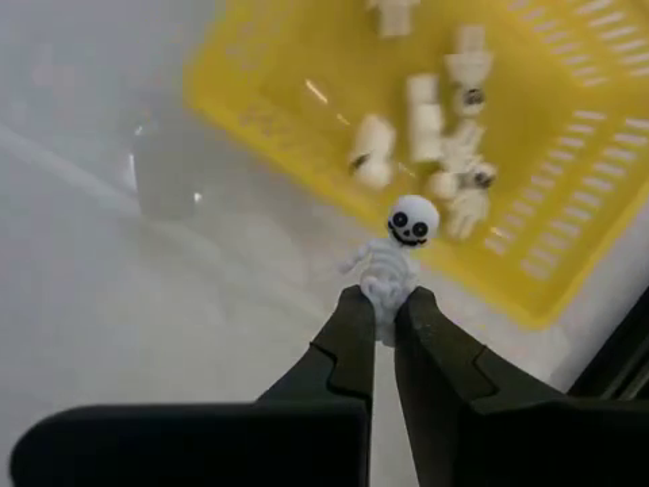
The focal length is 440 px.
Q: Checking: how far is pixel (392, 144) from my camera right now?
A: I'd estimate 18.7 cm.
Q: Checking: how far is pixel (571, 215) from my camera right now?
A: I'd estimate 17.4 cm.
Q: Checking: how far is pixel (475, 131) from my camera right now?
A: I'd estimate 18.5 cm.
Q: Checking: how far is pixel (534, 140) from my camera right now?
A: I'd estimate 19.6 cm.
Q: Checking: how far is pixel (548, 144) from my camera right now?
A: I'd estimate 19.6 cm.
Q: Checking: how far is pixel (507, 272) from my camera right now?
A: I'd estimate 18.4 cm.
